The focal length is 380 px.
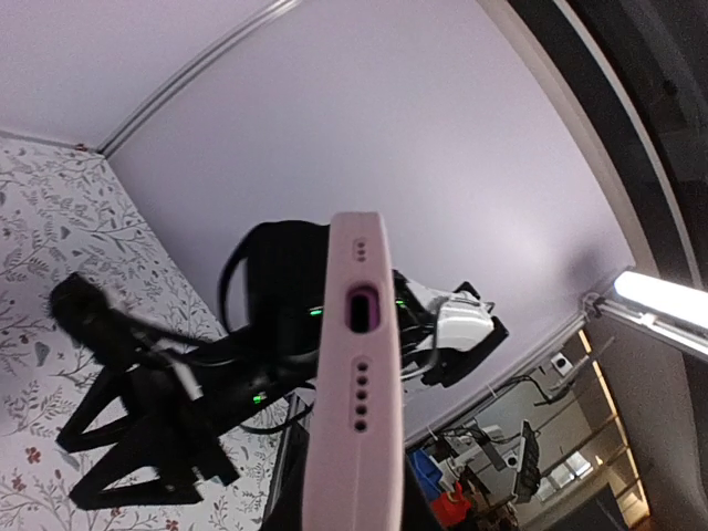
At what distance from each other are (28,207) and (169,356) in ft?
1.435

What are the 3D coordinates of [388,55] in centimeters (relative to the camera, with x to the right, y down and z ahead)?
(8.5, -45.4, 75.2)

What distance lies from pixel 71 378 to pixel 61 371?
0.048ft

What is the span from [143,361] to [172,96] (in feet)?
2.509

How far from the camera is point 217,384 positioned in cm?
21.2

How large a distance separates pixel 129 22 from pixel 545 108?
89.3cm

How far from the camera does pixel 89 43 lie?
43.3 cm

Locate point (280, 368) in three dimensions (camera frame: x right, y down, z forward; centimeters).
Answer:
(-4.5, 6.9, 23.1)

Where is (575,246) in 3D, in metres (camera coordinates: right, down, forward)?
(0.562, -0.035, 0.828)

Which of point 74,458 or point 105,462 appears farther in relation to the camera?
point 74,458

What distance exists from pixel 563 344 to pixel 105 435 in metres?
0.975

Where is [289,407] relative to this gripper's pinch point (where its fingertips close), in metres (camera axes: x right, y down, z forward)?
(-0.135, 0.272, 0.686)

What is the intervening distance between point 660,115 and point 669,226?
781mm

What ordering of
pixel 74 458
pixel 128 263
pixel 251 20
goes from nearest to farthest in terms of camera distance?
pixel 74 458 < pixel 128 263 < pixel 251 20

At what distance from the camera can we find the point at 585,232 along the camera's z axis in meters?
0.824

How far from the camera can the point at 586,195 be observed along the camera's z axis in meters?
0.810

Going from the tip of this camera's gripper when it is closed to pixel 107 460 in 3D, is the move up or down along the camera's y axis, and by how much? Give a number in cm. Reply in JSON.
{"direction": "down", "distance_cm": 5.7}

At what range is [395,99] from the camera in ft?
2.516

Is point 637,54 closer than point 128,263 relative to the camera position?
No

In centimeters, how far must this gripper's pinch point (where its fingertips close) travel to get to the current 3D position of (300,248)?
12.7

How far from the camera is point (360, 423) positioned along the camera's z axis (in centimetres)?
5.5

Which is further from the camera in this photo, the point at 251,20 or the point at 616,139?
the point at 616,139

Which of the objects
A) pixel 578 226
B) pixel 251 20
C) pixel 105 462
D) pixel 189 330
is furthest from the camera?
pixel 578 226

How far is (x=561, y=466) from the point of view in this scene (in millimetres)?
3857

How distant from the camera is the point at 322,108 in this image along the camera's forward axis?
763mm

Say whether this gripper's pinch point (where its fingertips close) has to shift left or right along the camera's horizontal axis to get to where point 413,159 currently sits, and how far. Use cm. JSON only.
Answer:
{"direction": "right", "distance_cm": 13.5}

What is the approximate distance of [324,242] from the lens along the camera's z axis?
208 mm
